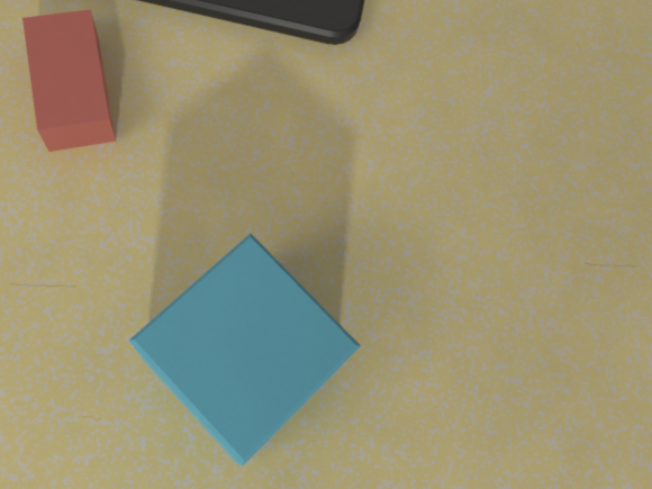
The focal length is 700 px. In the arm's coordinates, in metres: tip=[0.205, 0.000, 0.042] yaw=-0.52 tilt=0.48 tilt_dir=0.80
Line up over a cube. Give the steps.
Cube: pixel (244, 347)
Going straight down, the gripper lands at: (261, 466)
Offset right in the picture ≈ -0.007 m
Offset up in the picture ≈ 0.031 m
Picture right, in the arm's axes = (cos(yaw), sin(yaw)) = (cos(-0.52), sin(-0.52)) = (0.868, -0.497)
Picture up, in the arm's axes = (-sin(yaw), cos(yaw)) = (0.497, 0.868)
Move = offset right · picture right + offset up · picture up = -0.007 · (0.868, -0.497) + 0.031 · (0.497, 0.868) = (0.009, 0.030) m
New position = tip + move = (0.205, 0.000) + (0.009, 0.030) = (0.214, 0.030) m
Distance to move = √(0.009² + 0.030²) = 0.031 m
Lined up already (within 0.02 m)? 0.031 ≥ 0.02, so no
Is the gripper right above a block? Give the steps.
Block: pixel (68, 80)
Going straight down, the gripper lands at: (261, 466)
Offset right in the picture ≈ -0.065 m
Offset up in the picture ≈ 0.124 m
Picture right, in the arm's axes = (cos(yaw), sin(yaw)) = (cos(-0.52), sin(-0.52)) = (0.868, -0.497)
Picture up, in the arm's axes = (-sin(yaw), cos(yaw)) = (0.497, 0.868)
Move = offset right · picture right + offset up · picture up = -0.065 · (0.868, -0.497) + 0.124 · (0.497, 0.868) = (0.005, 0.140) m
New position = tip + move = (0.205, 0.000) + (0.005, 0.140) = (0.210, 0.140) m
Distance to move = √(0.005² + 0.140²) = 0.140 m
Lined up (within 0.02 m)? 0.140 ≥ 0.02, so no
